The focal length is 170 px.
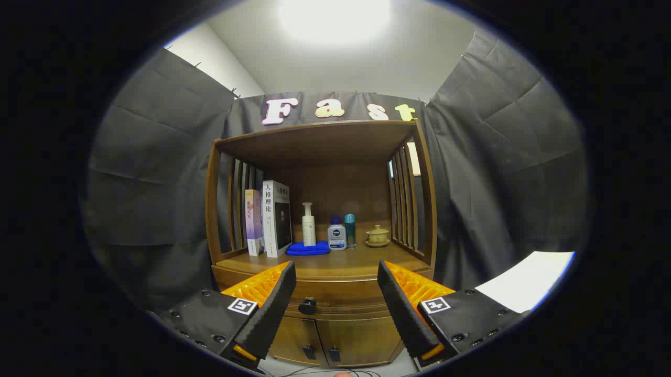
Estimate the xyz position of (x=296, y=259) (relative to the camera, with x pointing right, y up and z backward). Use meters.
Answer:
(-0.105, -0.175, -0.377)

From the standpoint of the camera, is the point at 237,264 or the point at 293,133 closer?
the point at 237,264

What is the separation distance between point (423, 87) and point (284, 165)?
2080 millimetres

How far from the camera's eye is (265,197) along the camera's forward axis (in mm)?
383

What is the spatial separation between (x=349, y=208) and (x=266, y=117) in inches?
49.74

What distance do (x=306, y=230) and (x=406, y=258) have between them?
0.28 m

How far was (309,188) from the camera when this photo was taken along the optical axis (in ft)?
1.95

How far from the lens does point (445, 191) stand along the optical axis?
39.19 inches

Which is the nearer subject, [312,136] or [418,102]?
[312,136]

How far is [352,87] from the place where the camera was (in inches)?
65.85

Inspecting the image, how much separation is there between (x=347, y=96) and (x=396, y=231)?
1.44m

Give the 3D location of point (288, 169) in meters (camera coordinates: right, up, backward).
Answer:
(-0.192, 0.110, -0.614)

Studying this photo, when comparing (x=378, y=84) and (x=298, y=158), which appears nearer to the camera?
(x=298, y=158)

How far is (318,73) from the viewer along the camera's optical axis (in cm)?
144.7

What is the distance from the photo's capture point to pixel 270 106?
1263 millimetres

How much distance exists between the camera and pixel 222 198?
75.3 cm

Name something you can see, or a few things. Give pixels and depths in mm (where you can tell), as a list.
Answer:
- white pump bottle [309, 224]: 467 mm
- wooden cabinet [323, 285]: 258 mm
- blue cloth [308, 248]: 431 mm
- small white bottle [336, 235]: 457 mm
- dark round knob [308, 306]
- lidded cup [378, 235]: 476 mm

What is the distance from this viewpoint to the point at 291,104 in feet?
4.22
